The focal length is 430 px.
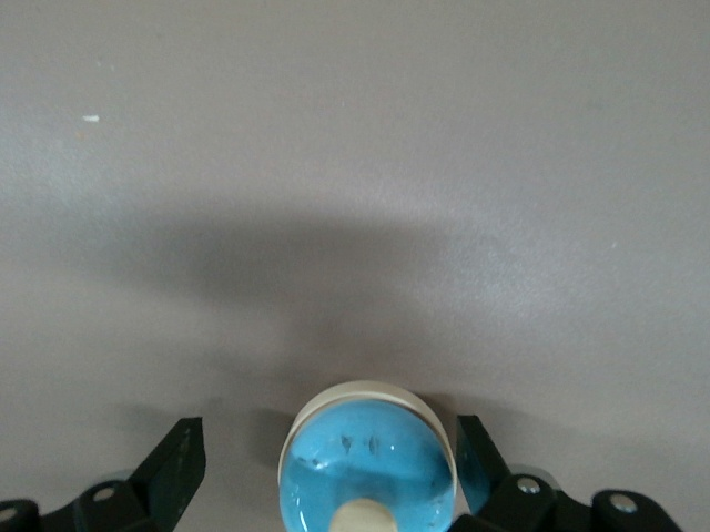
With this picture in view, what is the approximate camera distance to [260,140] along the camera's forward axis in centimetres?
15.9

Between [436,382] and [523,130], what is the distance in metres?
0.097

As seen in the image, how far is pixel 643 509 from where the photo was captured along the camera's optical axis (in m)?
0.092

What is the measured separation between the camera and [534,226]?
15.4cm

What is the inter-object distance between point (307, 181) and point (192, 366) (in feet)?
0.271

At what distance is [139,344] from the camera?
0.163 m

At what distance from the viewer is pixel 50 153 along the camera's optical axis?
6.42 inches

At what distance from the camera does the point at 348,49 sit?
15.6cm

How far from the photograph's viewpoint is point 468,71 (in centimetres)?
15.4

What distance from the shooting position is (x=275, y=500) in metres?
0.162

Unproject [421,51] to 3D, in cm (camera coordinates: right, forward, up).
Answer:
(2.3, 15.5, 7.8)

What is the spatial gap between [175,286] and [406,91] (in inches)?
4.42

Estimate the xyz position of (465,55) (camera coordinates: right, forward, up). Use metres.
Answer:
(0.039, 0.154, 0.077)

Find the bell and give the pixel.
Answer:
[366,459]
